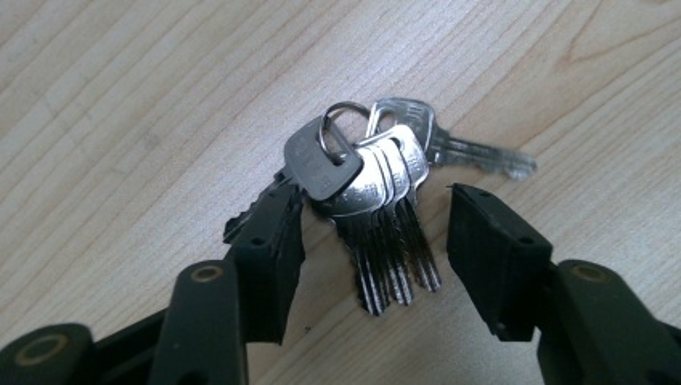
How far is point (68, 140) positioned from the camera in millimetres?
118

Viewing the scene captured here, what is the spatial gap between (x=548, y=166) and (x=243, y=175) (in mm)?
95

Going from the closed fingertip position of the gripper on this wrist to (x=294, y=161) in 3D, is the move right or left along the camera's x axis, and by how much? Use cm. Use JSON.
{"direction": "left", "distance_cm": 2.3}

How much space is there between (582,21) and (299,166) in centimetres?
9.6

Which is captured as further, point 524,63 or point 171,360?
point 524,63

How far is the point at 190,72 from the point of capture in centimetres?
11.4

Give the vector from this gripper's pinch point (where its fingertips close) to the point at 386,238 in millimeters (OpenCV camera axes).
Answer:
(4, 7, -6)

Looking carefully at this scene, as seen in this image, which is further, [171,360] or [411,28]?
[411,28]

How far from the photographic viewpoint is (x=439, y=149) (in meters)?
0.107

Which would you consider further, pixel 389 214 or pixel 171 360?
pixel 389 214

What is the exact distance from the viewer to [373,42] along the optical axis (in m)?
0.109

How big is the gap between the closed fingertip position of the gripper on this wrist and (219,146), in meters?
0.054

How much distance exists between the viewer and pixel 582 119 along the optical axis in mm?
105

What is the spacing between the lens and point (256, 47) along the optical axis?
4.42 inches

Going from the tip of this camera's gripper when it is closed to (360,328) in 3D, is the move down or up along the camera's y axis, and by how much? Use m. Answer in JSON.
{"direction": "down", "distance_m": 0.036}

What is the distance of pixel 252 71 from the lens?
112 millimetres

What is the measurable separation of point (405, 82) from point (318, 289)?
0.071 metres

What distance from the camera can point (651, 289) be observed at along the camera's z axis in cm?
10.4

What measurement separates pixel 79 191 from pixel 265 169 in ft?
0.215

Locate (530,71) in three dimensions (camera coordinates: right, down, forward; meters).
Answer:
(0.058, -0.037, 0.106)

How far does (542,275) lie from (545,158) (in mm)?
52

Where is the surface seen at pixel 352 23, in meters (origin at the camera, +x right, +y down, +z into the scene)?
(0.004, -0.054, 0.110)

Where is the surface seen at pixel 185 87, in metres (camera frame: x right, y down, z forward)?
(-0.051, -0.035, 0.114)

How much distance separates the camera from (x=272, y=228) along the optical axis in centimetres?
7.3

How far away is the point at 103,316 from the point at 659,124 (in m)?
0.188
